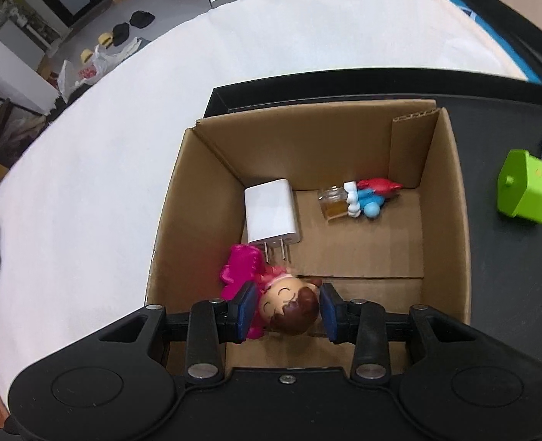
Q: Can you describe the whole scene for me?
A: A black gripper reaches into an open cardboard box that holds a white plug charger, a small toy with a round brown head, a bright pink item and another small colorful figure. The box sits on a white surface with a black tray or mat around it, and a bright green object lies off to the right. In the upper left corner, some dark shoes and a plastic bag can be seen on the floor.
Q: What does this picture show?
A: It shows a black two-fingered gripper around a small round-headed toy inside a cardboard box that also holds a white charger and other small colorful items.
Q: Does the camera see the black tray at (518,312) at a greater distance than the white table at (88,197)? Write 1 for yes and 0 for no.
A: 0
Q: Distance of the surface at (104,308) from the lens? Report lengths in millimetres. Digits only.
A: 251
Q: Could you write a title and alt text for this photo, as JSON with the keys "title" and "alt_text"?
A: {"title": "Gripper Reaching Into a Box of Small Items", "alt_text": "A black gripper with its fingers around a small round-headed toy in an open cardboard box, beside a white plug charger, a pink item and a small colorful figure."}
